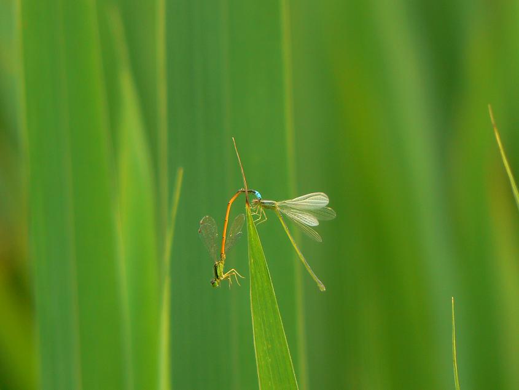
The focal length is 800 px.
<question>Length of the damselfly with green thorax near <300, 216>?
[A] 2.8 cm [B] 4.9 cm</question>
<answer>[A] 2.8 cm</answer>
<question>how wide is the mating damselfly pair, more than 5 cm?
[A] Yes [B] No</question>
<answer>[B] No</answer>
<question>Can you estimate how wide the damselfly with green thorax near <300, 216> actually is in cm?</question>
<answer>1.3 cm</answer>
